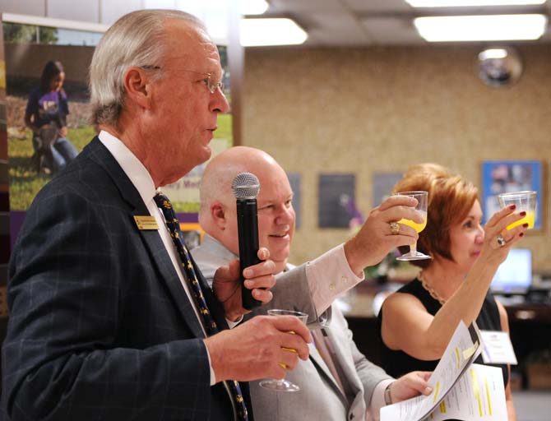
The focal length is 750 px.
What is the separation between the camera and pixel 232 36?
2.68 meters

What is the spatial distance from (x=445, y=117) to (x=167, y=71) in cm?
736

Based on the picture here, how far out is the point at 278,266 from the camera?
2195mm

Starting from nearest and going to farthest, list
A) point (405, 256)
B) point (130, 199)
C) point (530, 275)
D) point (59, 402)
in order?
point (59, 402), point (130, 199), point (405, 256), point (530, 275)

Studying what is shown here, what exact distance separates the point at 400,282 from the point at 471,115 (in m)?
2.07

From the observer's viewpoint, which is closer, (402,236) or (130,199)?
(130,199)

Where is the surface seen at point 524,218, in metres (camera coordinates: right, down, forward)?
(0.70, 0.02, 2.09)

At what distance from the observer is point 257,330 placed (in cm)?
132

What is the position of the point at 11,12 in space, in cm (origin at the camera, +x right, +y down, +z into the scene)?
(-77, -58, 218)

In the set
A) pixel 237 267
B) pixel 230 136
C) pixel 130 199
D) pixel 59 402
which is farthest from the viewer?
pixel 230 136

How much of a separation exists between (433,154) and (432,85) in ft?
2.58

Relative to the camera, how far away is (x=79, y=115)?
225 cm

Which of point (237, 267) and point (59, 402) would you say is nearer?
point (59, 402)

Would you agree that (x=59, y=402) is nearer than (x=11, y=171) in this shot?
Yes

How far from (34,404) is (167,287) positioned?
334mm

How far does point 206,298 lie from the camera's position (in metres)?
1.63

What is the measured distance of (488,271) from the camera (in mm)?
2170

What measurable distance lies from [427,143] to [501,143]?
0.81 metres

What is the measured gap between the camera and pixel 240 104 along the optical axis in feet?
8.82

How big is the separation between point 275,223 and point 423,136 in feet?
21.8

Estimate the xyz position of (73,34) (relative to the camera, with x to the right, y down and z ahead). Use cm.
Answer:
(-61, -53, 225)

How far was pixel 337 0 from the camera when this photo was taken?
6543 mm

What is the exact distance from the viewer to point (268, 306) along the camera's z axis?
205 centimetres
